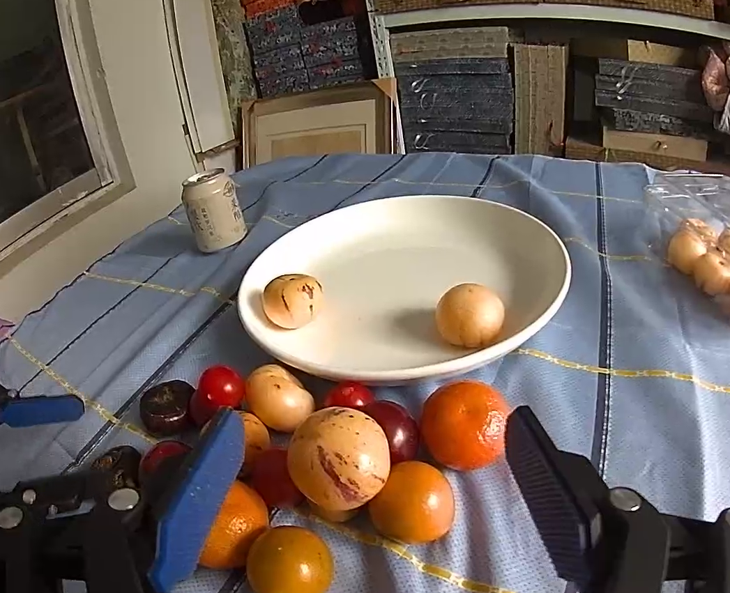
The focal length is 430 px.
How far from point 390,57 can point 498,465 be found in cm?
142.1

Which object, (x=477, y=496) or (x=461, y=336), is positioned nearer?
(x=477, y=496)

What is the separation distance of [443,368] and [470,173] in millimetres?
440

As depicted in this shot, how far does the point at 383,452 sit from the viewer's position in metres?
0.167

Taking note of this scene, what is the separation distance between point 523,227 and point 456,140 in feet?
3.692

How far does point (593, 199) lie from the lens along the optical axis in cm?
46.4

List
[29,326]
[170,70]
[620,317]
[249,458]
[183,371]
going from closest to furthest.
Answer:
[249,458] → [620,317] → [183,371] → [29,326] → [170,70]

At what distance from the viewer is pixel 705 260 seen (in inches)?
10.72

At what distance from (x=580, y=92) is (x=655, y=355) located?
1.259m

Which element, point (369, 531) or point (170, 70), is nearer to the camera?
point (369, 531)

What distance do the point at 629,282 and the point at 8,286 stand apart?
1366mm

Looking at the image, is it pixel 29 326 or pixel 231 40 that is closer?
pixel 29 326

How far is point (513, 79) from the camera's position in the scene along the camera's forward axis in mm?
1173

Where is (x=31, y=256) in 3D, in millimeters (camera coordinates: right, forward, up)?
(-969, 960, 122)

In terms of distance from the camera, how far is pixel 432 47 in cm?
122.1

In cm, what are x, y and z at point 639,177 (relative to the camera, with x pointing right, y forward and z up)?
(39.4, 50.8, 17.4)

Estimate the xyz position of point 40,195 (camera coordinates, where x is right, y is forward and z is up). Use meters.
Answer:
(-1.107, 1.119, 0.350)

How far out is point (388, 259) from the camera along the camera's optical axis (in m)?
0.388

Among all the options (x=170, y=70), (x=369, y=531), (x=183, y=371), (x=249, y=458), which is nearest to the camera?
(x=369, y=531)

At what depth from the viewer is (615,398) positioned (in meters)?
0.222

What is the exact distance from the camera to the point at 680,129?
0.945 meters

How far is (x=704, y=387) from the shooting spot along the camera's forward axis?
0.207 meters

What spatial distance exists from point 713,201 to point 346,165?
569mm
